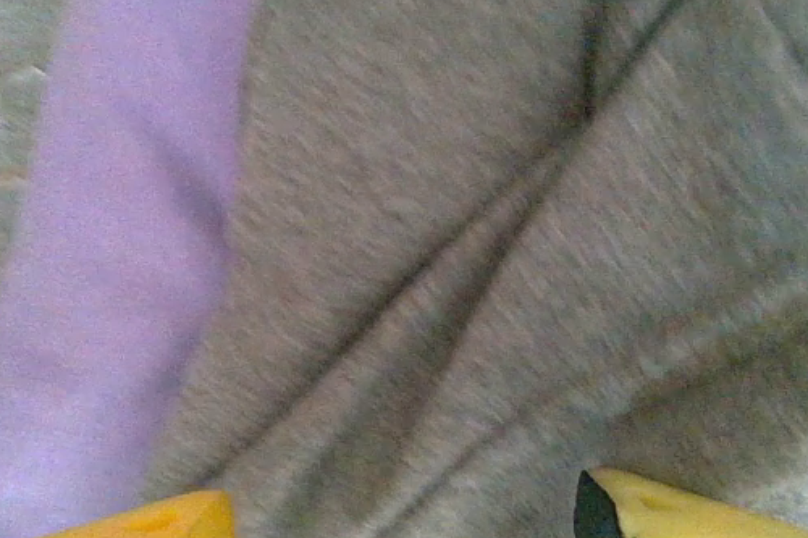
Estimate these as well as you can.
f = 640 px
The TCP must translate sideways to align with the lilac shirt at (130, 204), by 0.062 m to the left.
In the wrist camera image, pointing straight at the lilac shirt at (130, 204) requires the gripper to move up.
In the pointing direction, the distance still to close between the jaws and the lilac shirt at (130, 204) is 0.065 m.
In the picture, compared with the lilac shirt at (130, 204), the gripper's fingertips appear lower.
